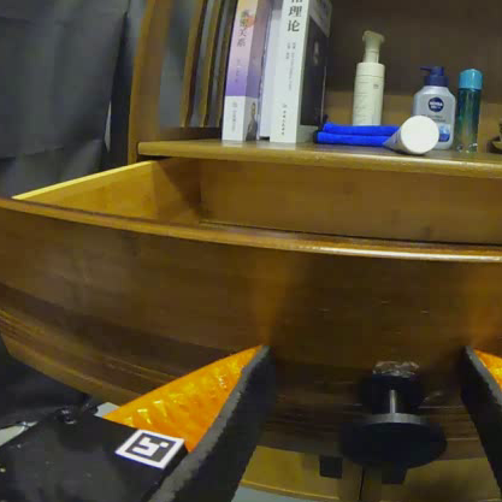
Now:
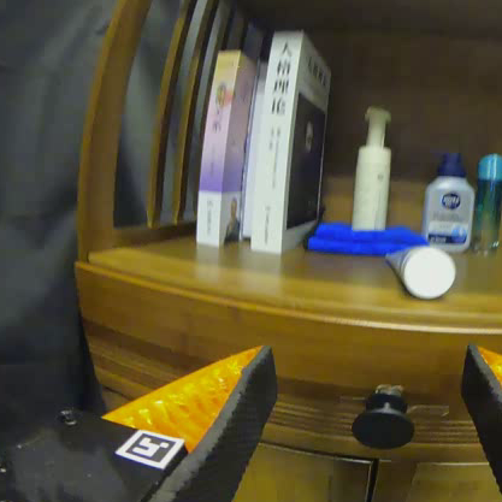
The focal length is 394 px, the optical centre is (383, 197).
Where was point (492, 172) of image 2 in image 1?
[471, 83]
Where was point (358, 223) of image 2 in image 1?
[357, 122]
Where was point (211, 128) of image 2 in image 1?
[236, 44]
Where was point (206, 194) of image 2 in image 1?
[232, 97]
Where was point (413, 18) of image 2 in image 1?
out of view
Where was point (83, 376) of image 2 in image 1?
hidden
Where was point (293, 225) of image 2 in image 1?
[304, 123]
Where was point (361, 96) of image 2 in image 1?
[358, 24]
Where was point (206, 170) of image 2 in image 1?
[232, 78]
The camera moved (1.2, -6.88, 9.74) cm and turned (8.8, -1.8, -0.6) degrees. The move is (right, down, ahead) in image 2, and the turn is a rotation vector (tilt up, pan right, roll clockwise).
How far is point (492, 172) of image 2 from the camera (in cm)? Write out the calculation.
Same point in image 1: (471, 83)
Lens distortion: too large to triangulate
Depth ≈ 47.8 cm
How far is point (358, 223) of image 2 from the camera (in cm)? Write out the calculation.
Same point in image 1: (357, 122)
Lens distortion: too large to triangulate
Depth ≈ 48.5 cm
